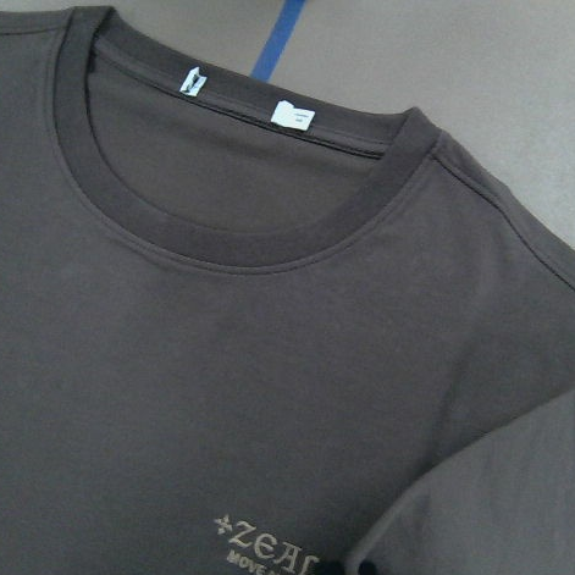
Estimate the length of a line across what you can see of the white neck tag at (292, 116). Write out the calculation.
Actual span ≈ 1.8 cm
Opposite edges: (275, 110), (309, 123)
Span in the image = √((309 − 275)² + (123 − 110)²) = 36 px
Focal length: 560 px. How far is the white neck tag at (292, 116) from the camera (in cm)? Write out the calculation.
Depth = focal length × actual span / span in the image = 560 × 1.8 / 36 = 28.0 cm
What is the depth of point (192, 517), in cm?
23.5
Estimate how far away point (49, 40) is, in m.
0.299
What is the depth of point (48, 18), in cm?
30.3
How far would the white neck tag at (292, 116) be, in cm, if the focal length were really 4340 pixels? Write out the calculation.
Depth = focal length × actual span / span in the image = 4340 × 1.8 / 36 = 217.0 cm
